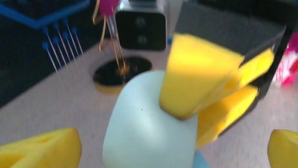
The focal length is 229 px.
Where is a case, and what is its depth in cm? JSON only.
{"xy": [149, 135], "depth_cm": 9.6}
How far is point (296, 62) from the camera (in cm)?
45.3
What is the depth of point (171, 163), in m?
0.09
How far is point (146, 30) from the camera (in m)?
0.18
